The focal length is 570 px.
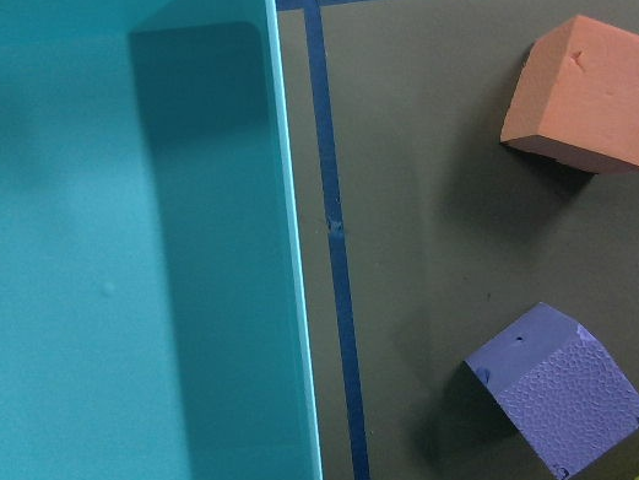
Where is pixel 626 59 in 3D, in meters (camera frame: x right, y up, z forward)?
(0.151, 0.089, 0.285)

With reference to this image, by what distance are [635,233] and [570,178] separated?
53 mm

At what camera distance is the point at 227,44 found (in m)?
0.333

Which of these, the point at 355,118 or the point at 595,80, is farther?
the point at 355,118

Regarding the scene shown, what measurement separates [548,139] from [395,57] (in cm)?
10.2

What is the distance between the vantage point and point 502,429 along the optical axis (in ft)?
1.207

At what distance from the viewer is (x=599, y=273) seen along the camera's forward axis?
0.357 meters

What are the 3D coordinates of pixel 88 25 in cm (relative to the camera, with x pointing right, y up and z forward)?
(-12.9, 12.0, 31.2)

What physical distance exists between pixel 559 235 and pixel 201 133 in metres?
0.226

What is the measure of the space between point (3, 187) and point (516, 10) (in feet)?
1.067

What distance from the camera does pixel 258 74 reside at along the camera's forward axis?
33.6cm

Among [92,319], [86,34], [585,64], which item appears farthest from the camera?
[92,319]

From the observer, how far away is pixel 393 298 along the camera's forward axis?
14.01 inches

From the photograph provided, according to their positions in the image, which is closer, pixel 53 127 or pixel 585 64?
pixel 585 64

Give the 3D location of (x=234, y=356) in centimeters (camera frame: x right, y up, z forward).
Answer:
(-5.3, -7.3, 35.7)

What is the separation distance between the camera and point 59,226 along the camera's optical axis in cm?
34.3

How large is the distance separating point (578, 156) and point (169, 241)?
238 millimetres

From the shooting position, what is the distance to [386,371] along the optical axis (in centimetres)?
36.1

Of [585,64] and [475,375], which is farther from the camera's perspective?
[475,375]

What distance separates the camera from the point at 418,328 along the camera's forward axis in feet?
1.177

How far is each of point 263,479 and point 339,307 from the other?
0.122 m

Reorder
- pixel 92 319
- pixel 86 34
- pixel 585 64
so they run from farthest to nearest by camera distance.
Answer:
pixel 92 319
pixel 86 34
pixel 585 64

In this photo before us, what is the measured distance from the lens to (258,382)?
1.179ft
